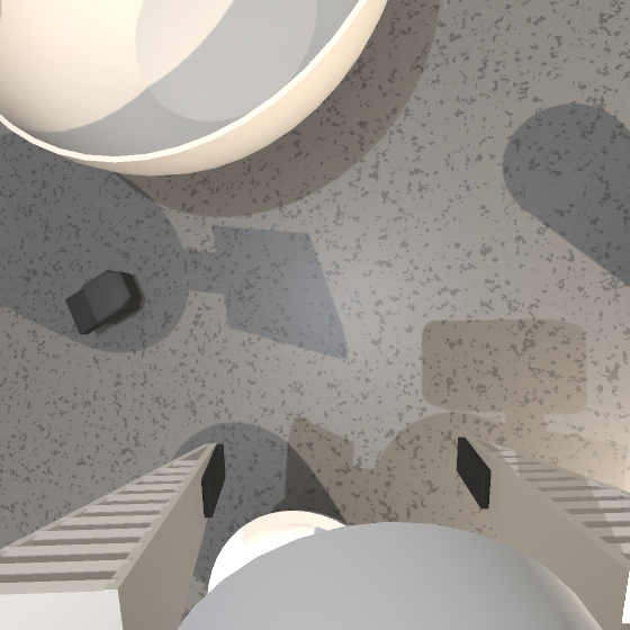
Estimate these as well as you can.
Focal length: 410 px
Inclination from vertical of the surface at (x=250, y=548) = 25°
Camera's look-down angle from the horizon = 77°
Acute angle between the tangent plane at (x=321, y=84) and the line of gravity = 9°
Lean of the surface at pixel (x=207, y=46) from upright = 90°
